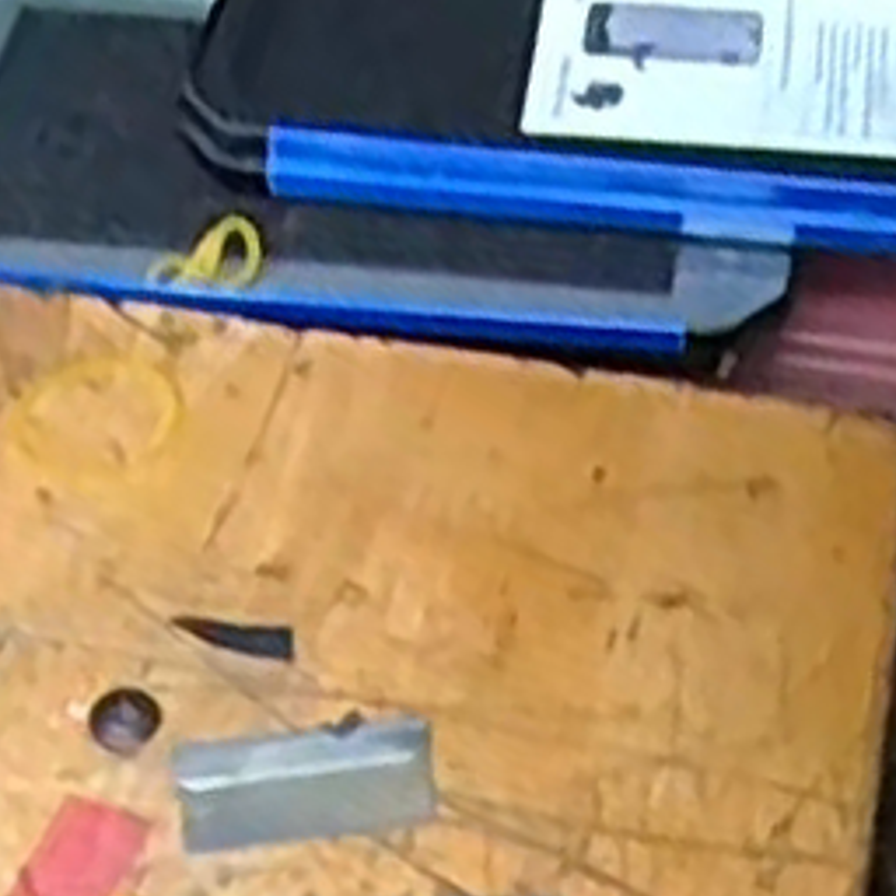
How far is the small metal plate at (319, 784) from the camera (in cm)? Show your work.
Endpoints: (174, 794), (433, 769)
Actual span ~ 4.0 cm
Span in the image = sqrt((433 - 174)**2 + (794 - 769)**2) = 260 px
Focal length ~ 2180 px
Depth = focal length * actual span / span in the image = 2180 * 4.0 / 260 = 33.5 cm
